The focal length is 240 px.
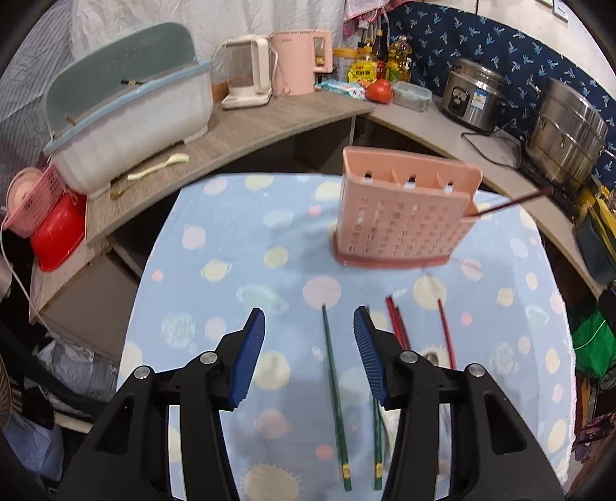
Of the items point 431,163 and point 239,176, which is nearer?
point 431,163

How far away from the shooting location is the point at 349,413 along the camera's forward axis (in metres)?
0.214

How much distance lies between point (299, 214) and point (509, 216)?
17.42 inches

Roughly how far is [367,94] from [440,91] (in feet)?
1.830

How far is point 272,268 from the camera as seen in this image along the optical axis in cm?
32.1

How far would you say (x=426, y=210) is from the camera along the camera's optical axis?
229 millimetres

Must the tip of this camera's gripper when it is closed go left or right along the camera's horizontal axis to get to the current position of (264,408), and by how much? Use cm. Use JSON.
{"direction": "left", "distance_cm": 4.8}

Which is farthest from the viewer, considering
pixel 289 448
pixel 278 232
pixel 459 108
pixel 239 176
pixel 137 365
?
pixel 459 108

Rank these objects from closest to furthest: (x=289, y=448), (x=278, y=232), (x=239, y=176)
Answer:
(x=289, y=448)
(x=278, y=232)
(x=239, y=176)

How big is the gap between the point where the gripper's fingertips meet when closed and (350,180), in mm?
137

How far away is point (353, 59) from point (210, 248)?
0.871m

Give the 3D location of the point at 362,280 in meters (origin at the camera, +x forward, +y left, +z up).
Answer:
(0.314, -0.073, -0.041)

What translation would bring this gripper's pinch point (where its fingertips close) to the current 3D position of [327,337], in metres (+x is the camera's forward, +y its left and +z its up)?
(0.138, -0.022, -0.069)

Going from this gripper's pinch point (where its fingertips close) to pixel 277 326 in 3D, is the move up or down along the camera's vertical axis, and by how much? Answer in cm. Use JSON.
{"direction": "down", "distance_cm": 5.8}

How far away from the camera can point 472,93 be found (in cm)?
52.4

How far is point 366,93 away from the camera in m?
0.681

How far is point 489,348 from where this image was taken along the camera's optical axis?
0.238 meters

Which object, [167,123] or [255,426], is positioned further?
[167,123]

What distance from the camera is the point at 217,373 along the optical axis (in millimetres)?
71

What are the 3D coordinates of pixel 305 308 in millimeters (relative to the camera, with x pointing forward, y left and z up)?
(289, 4, -73)

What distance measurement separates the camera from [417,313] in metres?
0.281

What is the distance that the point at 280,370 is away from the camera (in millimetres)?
244

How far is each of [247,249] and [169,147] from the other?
35.2cm

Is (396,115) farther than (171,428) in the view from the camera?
Yes

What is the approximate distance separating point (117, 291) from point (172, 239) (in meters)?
0.297

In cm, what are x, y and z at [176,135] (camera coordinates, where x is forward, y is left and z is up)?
(41.4, 28.9, 24.9)

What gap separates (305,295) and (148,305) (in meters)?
0.228
